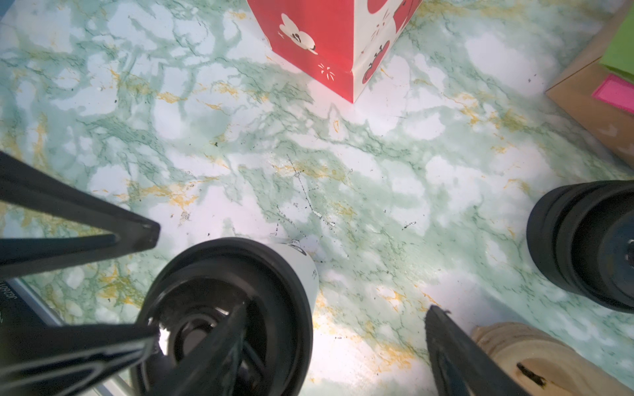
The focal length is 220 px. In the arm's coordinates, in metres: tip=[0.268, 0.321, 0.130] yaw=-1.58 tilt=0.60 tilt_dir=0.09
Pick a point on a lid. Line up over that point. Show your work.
Lid: at (274, 274)
Going straight down, the gripper lands at: (340, 264)
Offset right in the image ≈ -0.029 m
Offset up in the image ≈ 0.015 m (measured in the arm's xy plane; from this camera angle, the point appears below the landing spot)
Image right, in the arm's axes = (cos(yaw), sin(yaw)) = (cos(-1.58), sin(-1.58)) = (-0.009, -1.000)
Image up, in the arm's axes = (-sin(yaw), cos(yaw)) = (1.000, -0.009)
Move = offset right * image right + offset up * image up = -0.029 * (-0.009, -1.000) + 0.015 * (1.000, -0.009) = (0.015, 0.029) m
Goal = tip + move = (0.268, 0.321) + (0.015, 0.029) = (0.283, 0.350) m
Length of the move = sqrt(0.015^2 + 0.029^2) = 0.033 m
Lined up to begin with (within 0.02 m)? 0.033 >= 0.02, so no
